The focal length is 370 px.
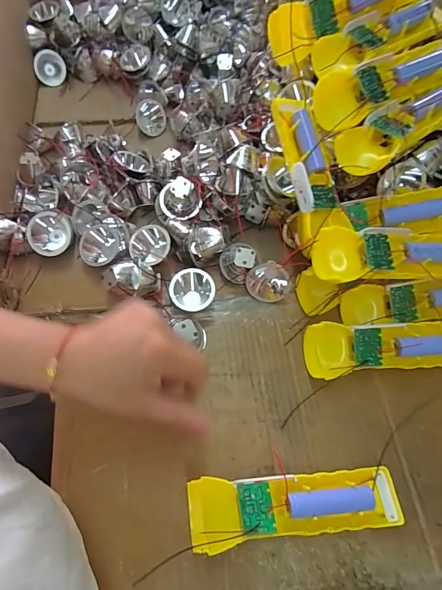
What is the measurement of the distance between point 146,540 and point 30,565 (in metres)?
0.106

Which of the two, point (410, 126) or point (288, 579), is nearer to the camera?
point (288, 579)

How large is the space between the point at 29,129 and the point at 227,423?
41.2 centimetres

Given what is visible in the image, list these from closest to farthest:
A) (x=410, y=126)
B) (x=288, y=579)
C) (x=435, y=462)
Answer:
(x=288, y=579) < (x=435, y=462) < (x=410, y=126)

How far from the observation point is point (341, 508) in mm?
272

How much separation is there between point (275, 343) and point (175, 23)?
47.7 cm

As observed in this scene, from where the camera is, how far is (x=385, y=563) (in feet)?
0.891

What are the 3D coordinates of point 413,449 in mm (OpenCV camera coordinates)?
(161, 132, 316)

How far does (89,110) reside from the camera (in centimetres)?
52.8

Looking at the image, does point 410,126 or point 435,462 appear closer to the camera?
point 435,462

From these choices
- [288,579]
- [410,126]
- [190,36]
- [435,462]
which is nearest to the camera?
[288,579]

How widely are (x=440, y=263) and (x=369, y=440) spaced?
0.167 metres

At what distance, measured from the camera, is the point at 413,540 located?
279 millimetres

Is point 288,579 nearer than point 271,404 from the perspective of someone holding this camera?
Yes

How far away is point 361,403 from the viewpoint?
335 millimetres

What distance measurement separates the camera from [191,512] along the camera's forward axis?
26.8 cm

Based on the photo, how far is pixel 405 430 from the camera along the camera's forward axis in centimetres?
32.3

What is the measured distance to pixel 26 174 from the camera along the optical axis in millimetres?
429

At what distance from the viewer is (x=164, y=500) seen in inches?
11.47

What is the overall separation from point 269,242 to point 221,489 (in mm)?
268

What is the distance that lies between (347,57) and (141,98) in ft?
0.863

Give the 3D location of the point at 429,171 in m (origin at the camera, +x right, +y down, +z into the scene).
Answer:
(0.200, -0.116, 0.390)

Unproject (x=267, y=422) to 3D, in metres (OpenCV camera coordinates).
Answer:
(0.040, 0.116, 0.327)
